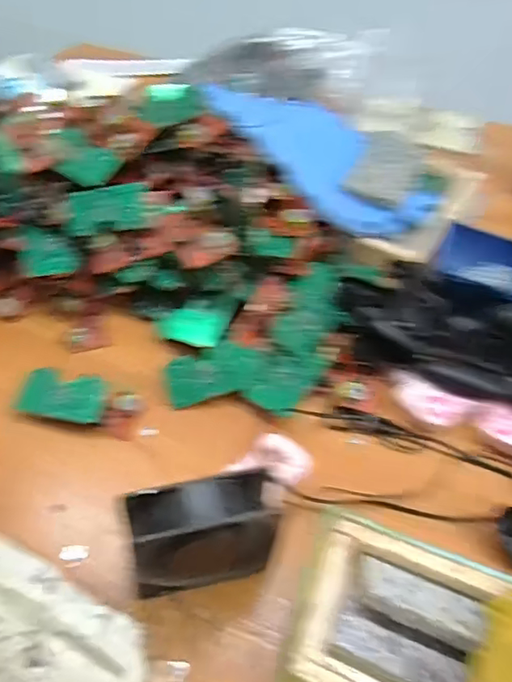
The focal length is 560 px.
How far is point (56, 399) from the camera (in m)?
0.58
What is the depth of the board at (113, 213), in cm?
65.4
